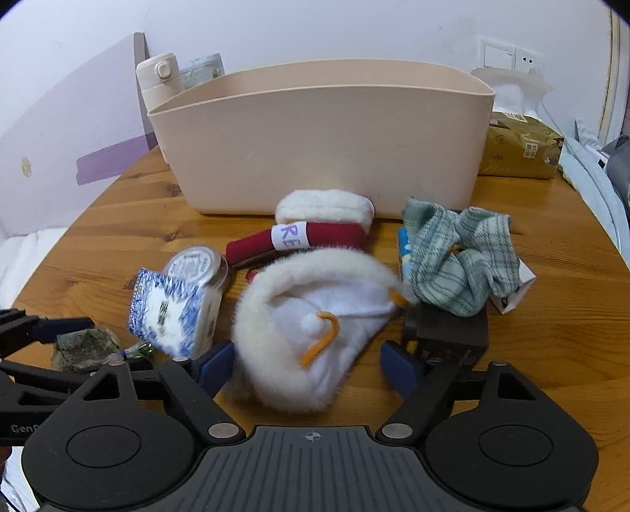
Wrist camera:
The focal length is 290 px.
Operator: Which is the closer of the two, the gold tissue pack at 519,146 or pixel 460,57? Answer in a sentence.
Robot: Of pixel 460,57 and the gold tissue pack at 519,146, the one nearer the lens is the gold tissue pack at 519,146.
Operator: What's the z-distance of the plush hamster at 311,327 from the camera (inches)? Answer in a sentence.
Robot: The plush hamster at 311,327 appears at a camera distance of 5 in.
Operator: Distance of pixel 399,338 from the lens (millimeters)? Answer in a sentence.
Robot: The distance between the lens and pixel 399,338 is 165 mm.
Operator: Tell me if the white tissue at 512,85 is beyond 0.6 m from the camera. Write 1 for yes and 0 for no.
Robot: 0
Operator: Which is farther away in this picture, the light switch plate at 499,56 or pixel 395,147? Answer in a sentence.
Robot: In terms of distance to the camera, between the light switch plate at 499,56 and pixel 395,147 the larger belongs to the light switch plate at 499,56.
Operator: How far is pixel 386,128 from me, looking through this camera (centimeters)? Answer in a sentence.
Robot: The range from the camera to pixel 386,128 is 17 cm.
